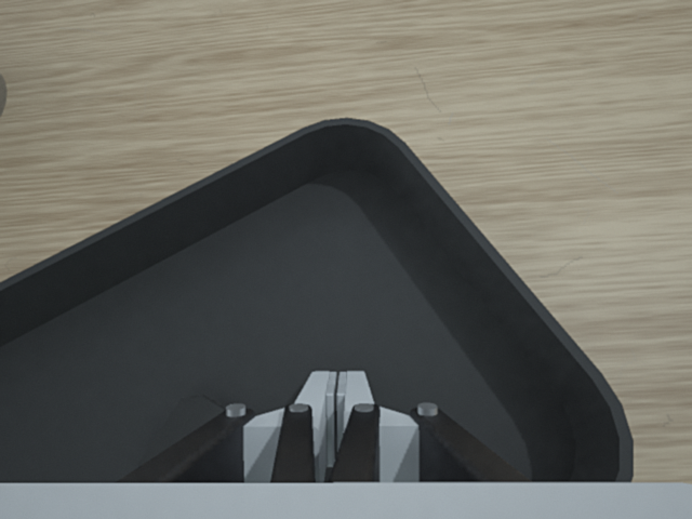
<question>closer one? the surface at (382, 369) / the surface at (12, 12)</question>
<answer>The surface at (382, 369).</answer>
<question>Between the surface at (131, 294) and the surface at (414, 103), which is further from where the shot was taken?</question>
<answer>The surface at (414, 103).</answer>
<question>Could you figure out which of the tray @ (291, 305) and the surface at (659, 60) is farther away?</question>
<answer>The surface at (659, 60).</answer>
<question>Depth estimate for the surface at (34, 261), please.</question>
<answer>7.5 inches.</answer>
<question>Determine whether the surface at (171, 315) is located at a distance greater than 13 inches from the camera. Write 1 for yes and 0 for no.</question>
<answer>0</answer>
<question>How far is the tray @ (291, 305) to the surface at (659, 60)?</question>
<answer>8.2 inches.</answer>
